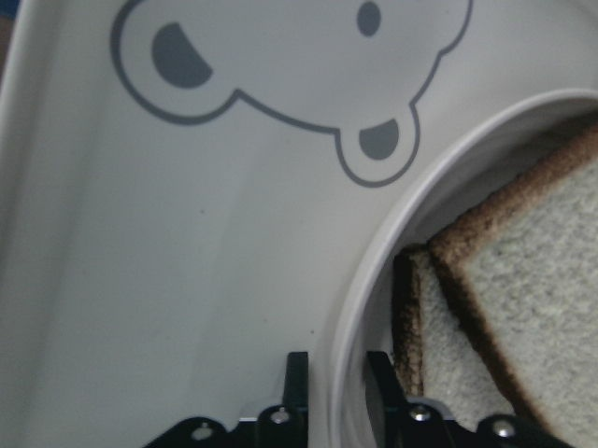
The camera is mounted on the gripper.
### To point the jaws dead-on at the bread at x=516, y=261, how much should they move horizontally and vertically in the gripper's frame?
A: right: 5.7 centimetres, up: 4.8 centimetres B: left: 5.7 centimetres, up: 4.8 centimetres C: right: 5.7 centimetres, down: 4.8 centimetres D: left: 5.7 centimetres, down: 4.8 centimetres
A

